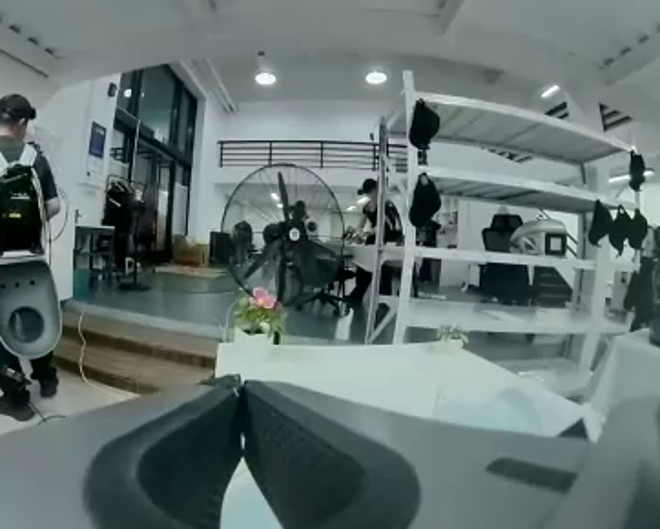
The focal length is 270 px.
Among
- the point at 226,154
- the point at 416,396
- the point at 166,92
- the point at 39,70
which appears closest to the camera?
the point at 416,396

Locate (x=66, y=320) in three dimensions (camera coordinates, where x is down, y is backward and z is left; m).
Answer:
(0.516, -1.570, 2.113)

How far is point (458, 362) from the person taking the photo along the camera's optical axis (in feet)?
2.360

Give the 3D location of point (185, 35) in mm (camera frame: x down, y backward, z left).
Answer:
(-1998, -1689, 1094)

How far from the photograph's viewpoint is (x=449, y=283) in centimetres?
587.8

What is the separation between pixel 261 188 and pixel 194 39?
170.4 cm

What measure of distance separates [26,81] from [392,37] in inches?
133.96

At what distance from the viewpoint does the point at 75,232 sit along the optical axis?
204.4 cm

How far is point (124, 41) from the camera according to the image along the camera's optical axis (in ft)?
5.254

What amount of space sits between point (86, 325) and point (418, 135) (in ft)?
8.769

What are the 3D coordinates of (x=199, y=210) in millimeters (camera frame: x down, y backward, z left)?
(-1343, -6144, 3147)

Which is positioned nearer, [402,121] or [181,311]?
[402,121]

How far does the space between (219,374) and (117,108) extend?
4643 mm

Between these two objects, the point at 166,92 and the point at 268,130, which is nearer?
the point at 166,92

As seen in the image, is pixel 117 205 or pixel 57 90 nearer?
pixel 57 90

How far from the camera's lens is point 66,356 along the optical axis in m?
1.260

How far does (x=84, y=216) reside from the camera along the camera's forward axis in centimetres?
238.6

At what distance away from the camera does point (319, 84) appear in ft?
20.490

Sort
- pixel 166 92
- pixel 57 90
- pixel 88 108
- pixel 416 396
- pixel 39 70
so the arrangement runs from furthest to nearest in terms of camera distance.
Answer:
pixel 166 92 > pixel 88 108 > pixel 57 90 > pixel 39 70 > pixel 416 396

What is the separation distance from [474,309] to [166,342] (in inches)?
86.14

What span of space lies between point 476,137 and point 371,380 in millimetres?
2087

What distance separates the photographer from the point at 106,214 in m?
2.851

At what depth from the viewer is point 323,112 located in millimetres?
6881
